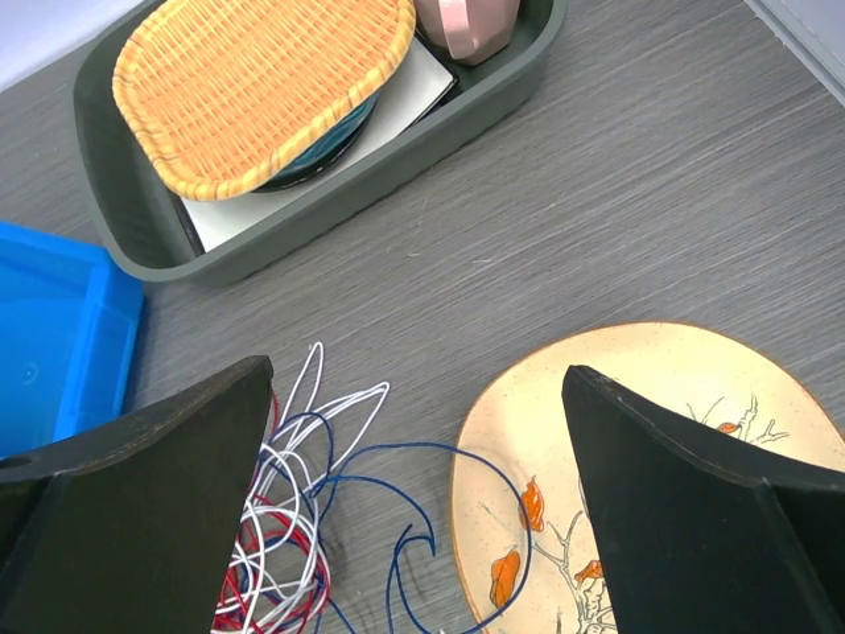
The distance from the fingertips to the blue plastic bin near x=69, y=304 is 386 mm.
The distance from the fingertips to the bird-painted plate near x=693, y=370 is 193 mm.
